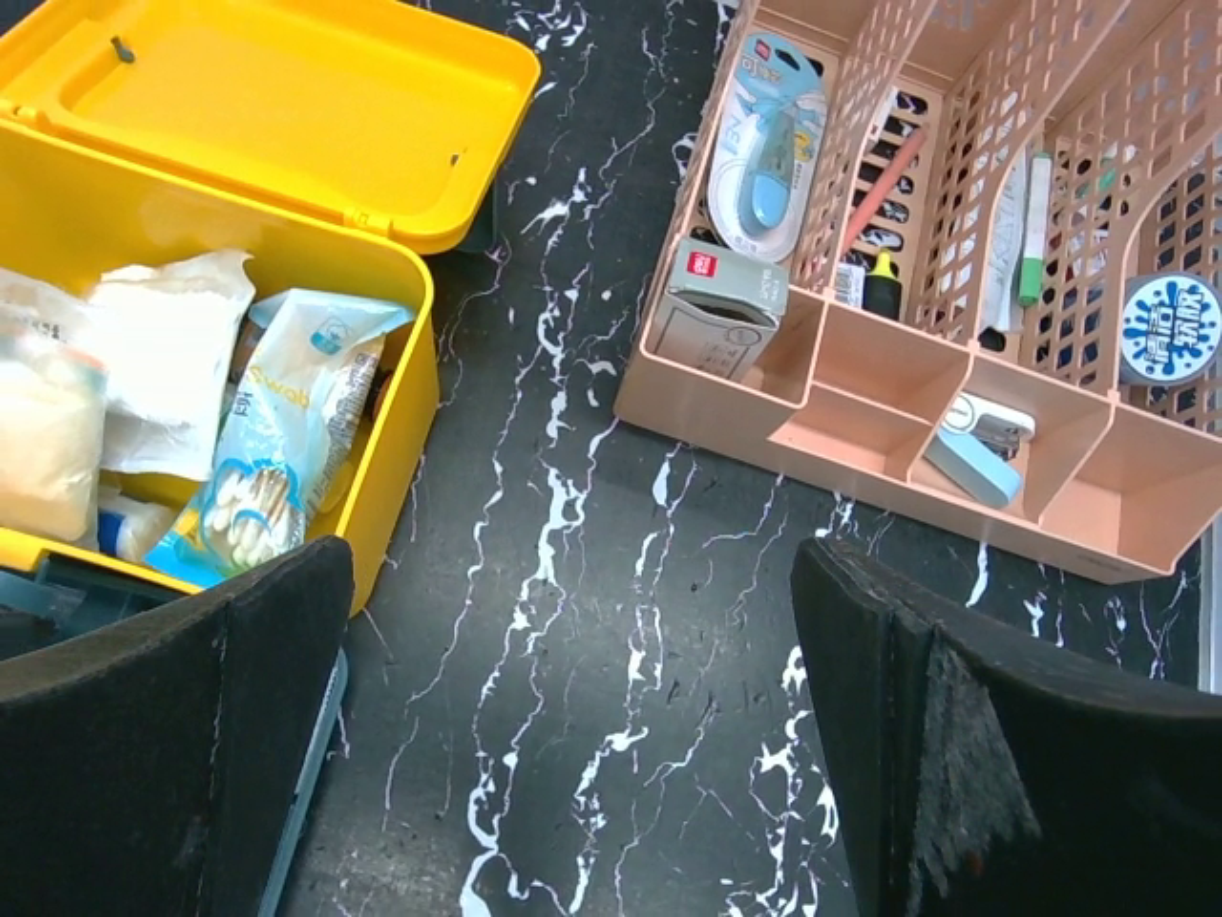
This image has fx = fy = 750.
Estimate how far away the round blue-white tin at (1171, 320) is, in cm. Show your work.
True size ≈ 6.2 cm
Edges: (1171, 274), (1171, 384)
Apparent size = 384 − 274 = 110 px
Distance from the camera = focal length × true size / apparent size = 750 × 6.2 / 110 = 42.3 cm
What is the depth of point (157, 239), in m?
0.349
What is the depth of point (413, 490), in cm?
40.7
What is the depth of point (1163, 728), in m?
0.053
